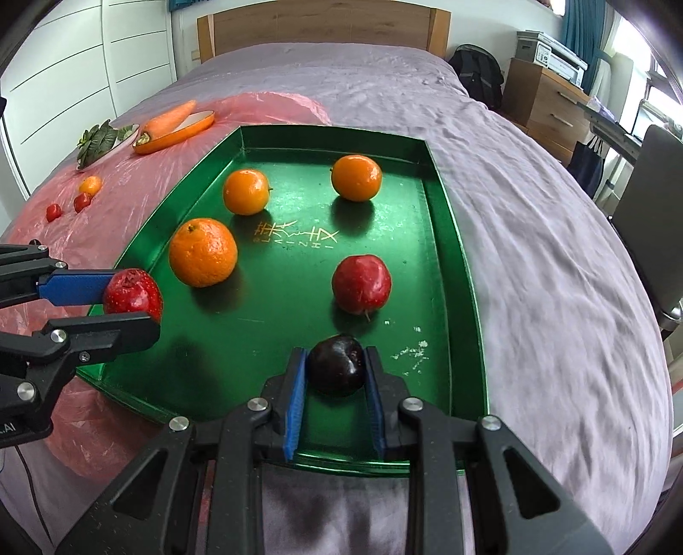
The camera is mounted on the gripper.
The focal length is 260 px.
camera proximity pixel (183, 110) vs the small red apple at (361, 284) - the small red apple at (361, 284)
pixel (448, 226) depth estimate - 169 millimetres
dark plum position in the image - (337, 370)
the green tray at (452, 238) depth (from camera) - 161 millimetres
